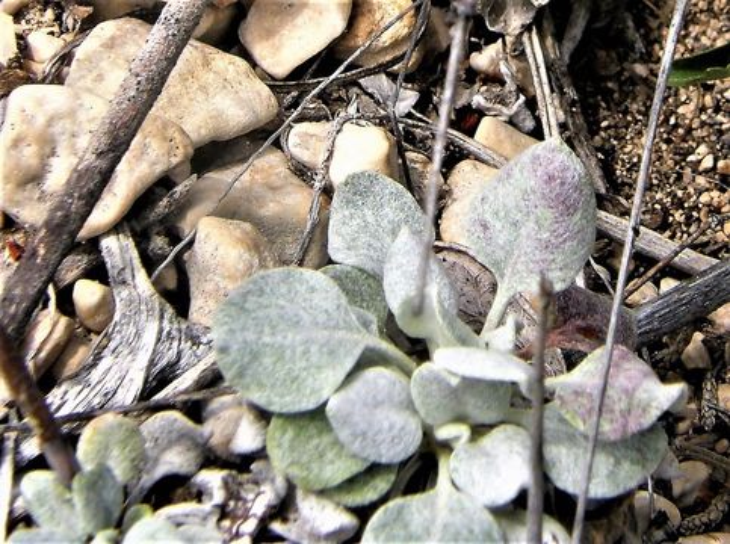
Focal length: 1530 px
4.6 cm: is the leaf with reddish tinge located at (534,222) wider than that? Return a boolean.
False
What's the spatial distance between the pale limestone rock located at (188,88) and the weathered wood stick located at (653,245)?
9.2 cm
How much is the width of the thin dry twig located at (668,259)?
0.1 cm
I'm about to grab the weathered wood stick located at (653,245). How wide is it?
0.4 cm
How long does the leaf with reddish tinge located at (534,222) measure from end to end?
3.1 cm
